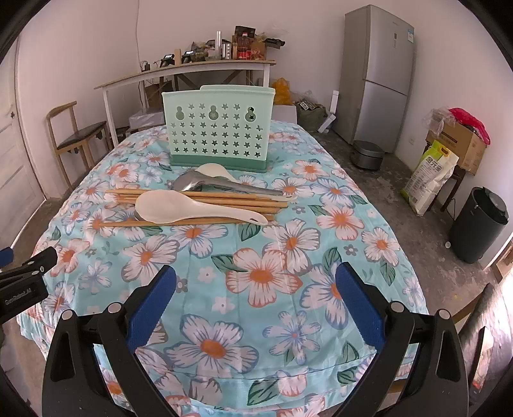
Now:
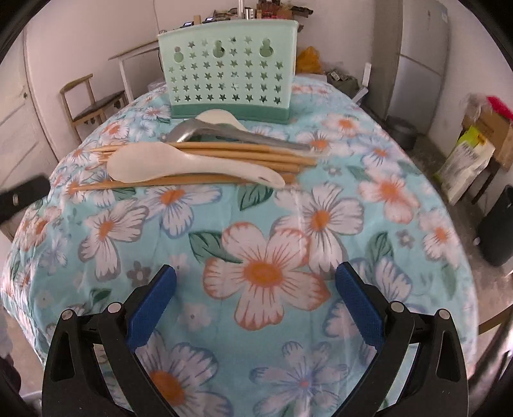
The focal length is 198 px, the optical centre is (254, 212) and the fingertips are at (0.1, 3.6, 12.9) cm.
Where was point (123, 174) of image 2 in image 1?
[151, 216]
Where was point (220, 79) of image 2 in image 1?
[213, 137]
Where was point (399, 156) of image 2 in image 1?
[350, 191]
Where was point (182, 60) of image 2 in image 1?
[182, 118]
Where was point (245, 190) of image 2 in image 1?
[242, 228]
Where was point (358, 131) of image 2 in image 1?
[319, 175]
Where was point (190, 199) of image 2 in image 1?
[208, 234]
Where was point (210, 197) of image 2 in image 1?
[220, 233]
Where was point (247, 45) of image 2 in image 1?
[236, 111]
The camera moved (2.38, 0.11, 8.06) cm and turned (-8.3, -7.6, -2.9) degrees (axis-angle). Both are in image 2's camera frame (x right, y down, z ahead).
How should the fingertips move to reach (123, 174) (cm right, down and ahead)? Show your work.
Match in image 1: (151, 216)
Lens distortion: too large to triangulate
Depth ≈ 14.9 cm
Right of the camera ≈ -11.9 cm
Down from the camera ≈ -3.4 cm
From the fingertips = (right, down, depth) - fingertips = (-11.9, -3.4, 14.9) - (0.1, 3.6, 12.9) = (-12.0, -7.0, 2.0) cm
Is that point where the fingertips would close? no
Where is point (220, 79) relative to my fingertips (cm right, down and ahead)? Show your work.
Match in image 1: (213, 137)
Lens distortion: too large to triangulate
Depth ≈ 21.0 cm
Right of the camera ≈ -4.3 cm
Down from the camera ≈ -17.0 cm
From the fingertips = (right, down, depth) - fingertips = (-4.3, -17.0, 21.0) - (0.1, 3.6, 12.9) = (-4.4, -20.6, 8.1) cm
Is that point where the fingertips would close? no
